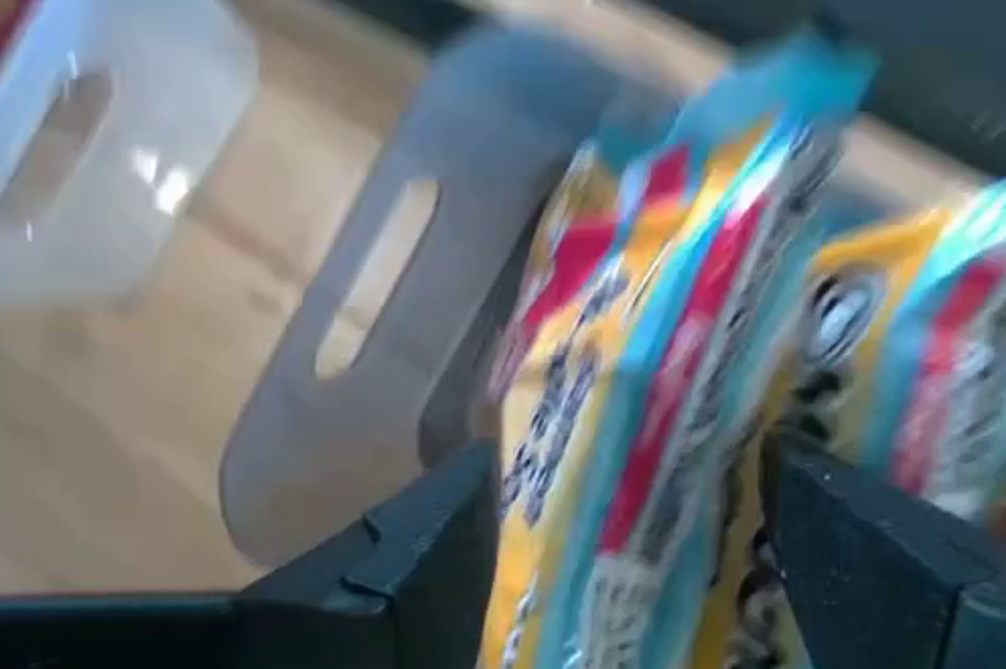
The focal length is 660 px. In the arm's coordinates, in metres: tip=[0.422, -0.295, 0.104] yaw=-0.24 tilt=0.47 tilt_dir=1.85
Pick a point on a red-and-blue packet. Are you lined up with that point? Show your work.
Red-and-blue packet: at (613, 461)
Where the gripper would land: (638, 461)
Error right in the image ≈ -0.003 m
Error up in the image ≈ 0.000 m
Image right, in the arm's axes = (cos(yaw), sin(yaw)) = (cos(-0.24), sin(-0.24)) = (0.971, -0.238)
Image up, in the arm's axes = (-sin(yaw), cos(yaw)) = (0.238, 0.971)
Move = error right · image right + error up · image up = -0.003 · (0.971, -0.238) + 0.000 · (0.238, 0.971) = (-0.003, 0.001) m
Goal = tip + move = (0.422, -0.295) + (-0.003, 0.001) = (0.419, -0.294) m
Distance to move = √((-0.003)² + 0.001²) = 0.003 m
Lined up (within 0.02 m)? 0.003 < 0.02, so yes
